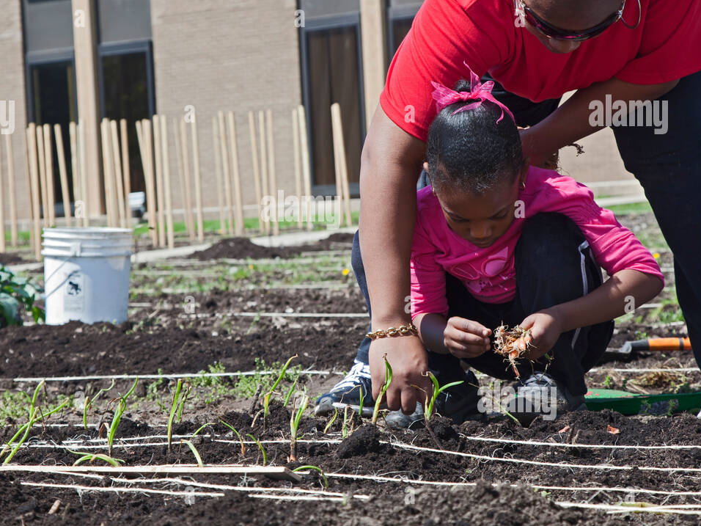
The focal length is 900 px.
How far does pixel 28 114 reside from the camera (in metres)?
14.3

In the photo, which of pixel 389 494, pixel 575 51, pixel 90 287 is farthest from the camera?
pixel 90 287

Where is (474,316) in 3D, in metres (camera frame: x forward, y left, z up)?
(2.59, -0.35, -0.15)

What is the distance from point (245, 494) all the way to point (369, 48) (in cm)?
1162

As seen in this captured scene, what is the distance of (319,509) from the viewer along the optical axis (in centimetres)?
170

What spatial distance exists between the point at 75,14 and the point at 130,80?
1.37m

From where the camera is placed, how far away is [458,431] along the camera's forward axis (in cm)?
227

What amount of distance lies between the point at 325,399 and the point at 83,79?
1258cm

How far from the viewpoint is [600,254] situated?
7.89 feet

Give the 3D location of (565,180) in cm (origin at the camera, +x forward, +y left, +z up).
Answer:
(245, -58, 22)

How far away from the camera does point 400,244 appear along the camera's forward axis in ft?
7.32

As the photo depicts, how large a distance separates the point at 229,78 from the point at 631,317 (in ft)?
32.4

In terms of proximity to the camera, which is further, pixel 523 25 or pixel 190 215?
pixel 190 215

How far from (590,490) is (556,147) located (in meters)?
0.96

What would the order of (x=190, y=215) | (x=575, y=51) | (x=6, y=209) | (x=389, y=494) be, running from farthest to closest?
(x=6, y=209) → (x=190, y=215) → (x=575, y=51) → (x=389, y=494)

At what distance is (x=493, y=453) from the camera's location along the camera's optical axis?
208 centimetres

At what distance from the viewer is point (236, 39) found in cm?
1332

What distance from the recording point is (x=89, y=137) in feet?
44.4

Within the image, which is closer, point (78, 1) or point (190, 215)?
point (190, 215)

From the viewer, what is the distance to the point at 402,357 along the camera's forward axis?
2148 millimetres

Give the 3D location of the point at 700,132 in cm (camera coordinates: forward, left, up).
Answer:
(247, -94, 35)

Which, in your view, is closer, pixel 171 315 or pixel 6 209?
pixel 171 315

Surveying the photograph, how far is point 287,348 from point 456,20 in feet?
6.32
